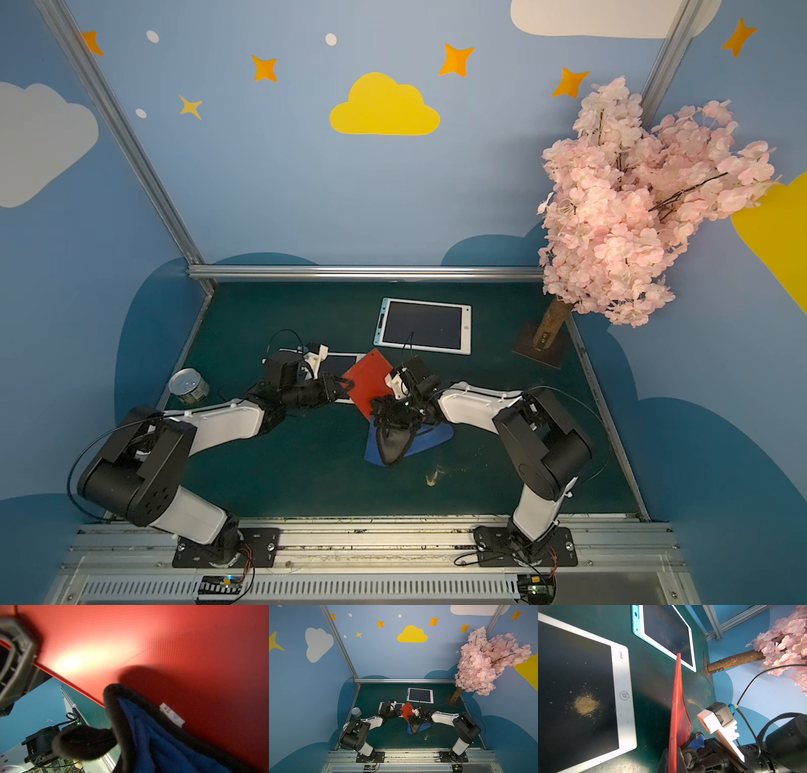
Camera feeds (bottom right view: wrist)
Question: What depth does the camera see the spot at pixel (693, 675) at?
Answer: 0.373 meters

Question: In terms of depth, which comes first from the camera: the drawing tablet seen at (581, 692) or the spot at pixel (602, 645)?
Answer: the drawing tablet seen at (581, 692)

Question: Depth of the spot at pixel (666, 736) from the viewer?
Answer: 0.207 meters

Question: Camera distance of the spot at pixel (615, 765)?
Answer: 0.122 meters

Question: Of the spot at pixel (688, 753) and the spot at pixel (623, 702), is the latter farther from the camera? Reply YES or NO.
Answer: NO

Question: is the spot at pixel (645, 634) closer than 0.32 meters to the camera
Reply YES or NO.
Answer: YES

